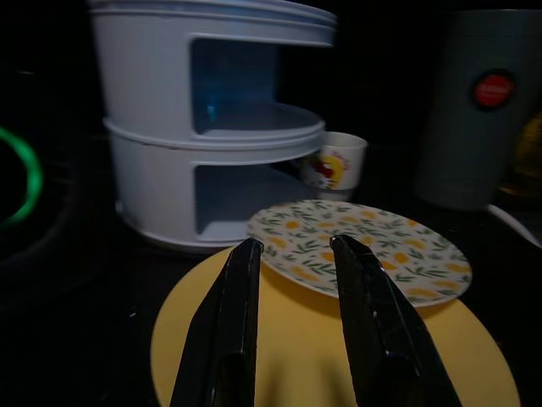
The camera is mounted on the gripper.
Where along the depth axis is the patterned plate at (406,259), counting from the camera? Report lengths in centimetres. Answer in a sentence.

Along the camera's viewing axis, the patterned plate at (406,259) is 29.8 cm out.

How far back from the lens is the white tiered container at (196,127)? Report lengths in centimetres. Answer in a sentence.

The range from the camera to the white tiered container at (196,127) is 30.8 cm.

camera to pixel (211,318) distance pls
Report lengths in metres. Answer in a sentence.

Pixel (211,318) appears at a camera distance of 0.074 m.

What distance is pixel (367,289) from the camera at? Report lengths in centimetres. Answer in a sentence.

Looking through the camera, pixel (367,289) is about 8.1 cm away.

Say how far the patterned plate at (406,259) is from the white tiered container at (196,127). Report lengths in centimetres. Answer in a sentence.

Measured point to point, the patterned plate at (406,259) and the white tiered container at (196,127) are 21.7 cm apart.

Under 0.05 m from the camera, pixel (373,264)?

nope

